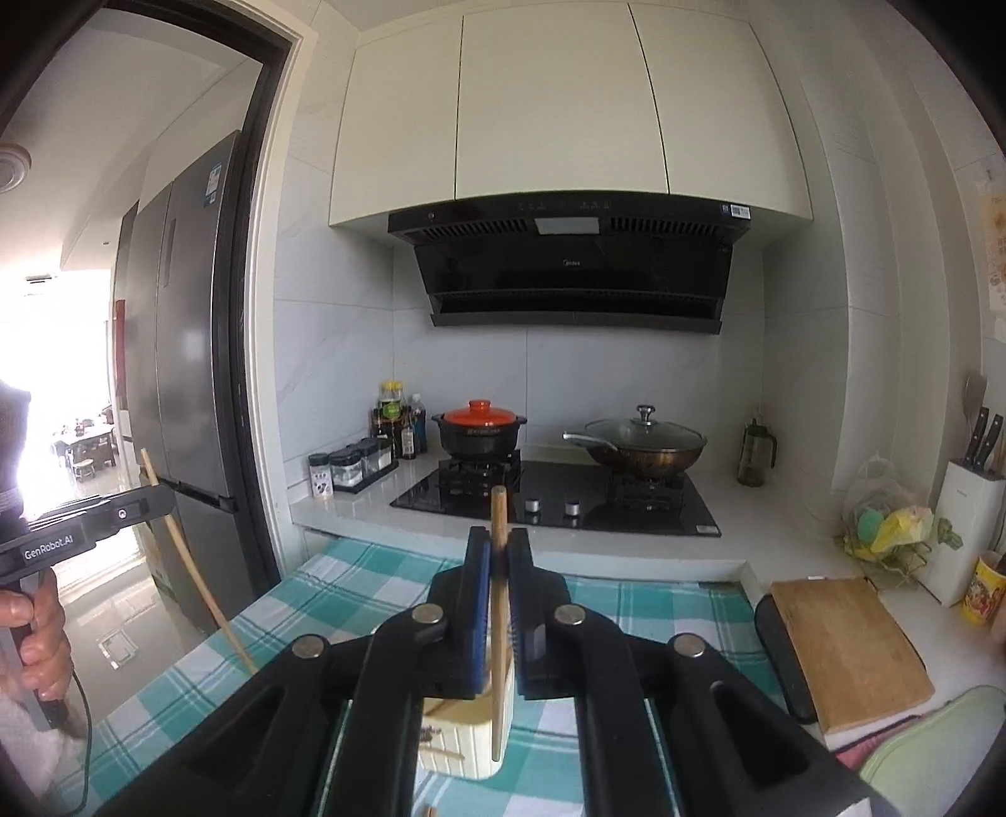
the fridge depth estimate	810 mm
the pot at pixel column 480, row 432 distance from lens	947 mm
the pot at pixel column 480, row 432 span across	204 mm
